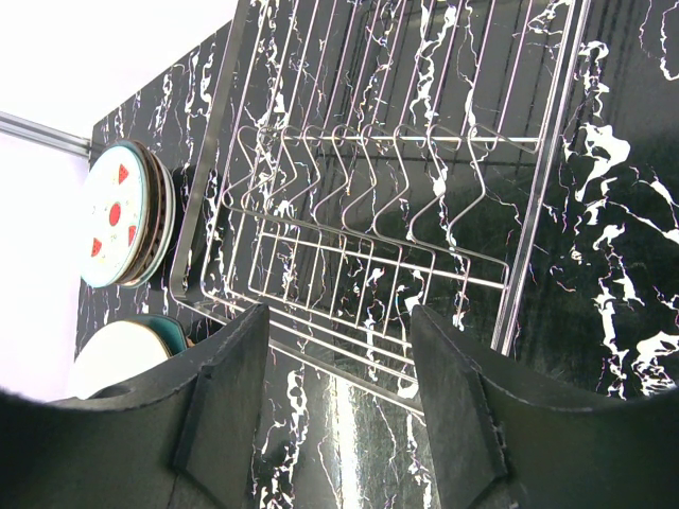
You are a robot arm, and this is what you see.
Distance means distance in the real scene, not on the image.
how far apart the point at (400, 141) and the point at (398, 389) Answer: 22.9 cm
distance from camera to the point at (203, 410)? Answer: 8.0 cm
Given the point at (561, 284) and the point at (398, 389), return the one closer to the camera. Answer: The point at (561, 284)
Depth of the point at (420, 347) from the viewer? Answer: 13.1 cm
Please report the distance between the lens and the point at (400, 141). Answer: 39.8 cm
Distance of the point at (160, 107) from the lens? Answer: 68.7 cm
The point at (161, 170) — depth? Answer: 57.1 cm
